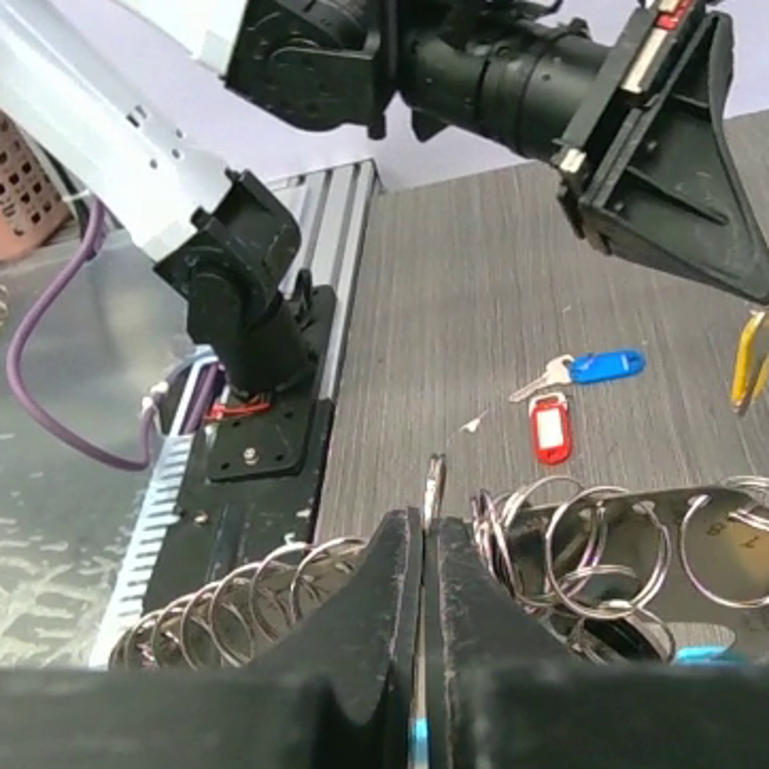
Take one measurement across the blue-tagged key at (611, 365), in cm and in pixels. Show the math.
Physical size: about 4.9 cm
Edges: (569, 372), (644, 360)
Size in pixels = sqrt((644 - 569)^2 + (372 - 360)^2) = 76 px
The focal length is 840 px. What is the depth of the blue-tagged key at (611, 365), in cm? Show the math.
Distance from the camera = focal length * physical size / size in pixels = 840 * 4.9 / 76 = 54.2 cm
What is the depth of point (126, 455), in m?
0.614
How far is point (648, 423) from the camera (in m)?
0.507
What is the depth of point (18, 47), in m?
0.442
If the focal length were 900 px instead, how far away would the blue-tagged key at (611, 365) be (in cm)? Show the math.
Distance from the camera = focal length * physical size / size in pixels = 900 * 4.9 / 76 = 58.0 cm
